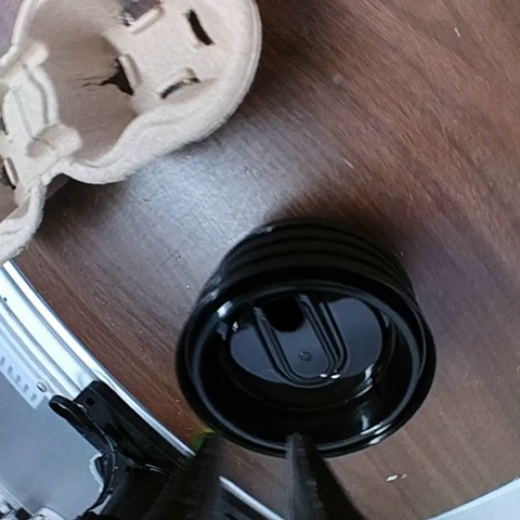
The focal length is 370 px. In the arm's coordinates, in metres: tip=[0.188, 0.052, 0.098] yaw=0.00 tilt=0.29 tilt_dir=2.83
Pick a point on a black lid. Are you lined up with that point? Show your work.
Black lid: at (306, 340)
Going straight down, the gripper lands at: (285, 374)
Error right in the picture ≈ 0.007 m
Error up in the picture ≈ 0.016 m
Picture right, in the arm's axes = (cos(yaw), sin(yaw)) = (cos(0.00), sin(0.00)) = (1.000, 0.000)
Picture up, in the arm's axes = (-sin(yaw), cos(yaw)) = (0.000, 1.000)
Move = error right × picture right + error up × picture up = 0.007 × (1.000, 0.000) + 0.016 × (0.000, 1.000) = (0.007, 0.016) m
Target = tip + move = (0.188, 0.052) + (0.007, 0.016) = (0.195, 0.068) m
Distance to move = √(0.007² + 0.016²) = 0.017 m
Lined up (within 0.02 m)? 0.017 < 0.02, so yes
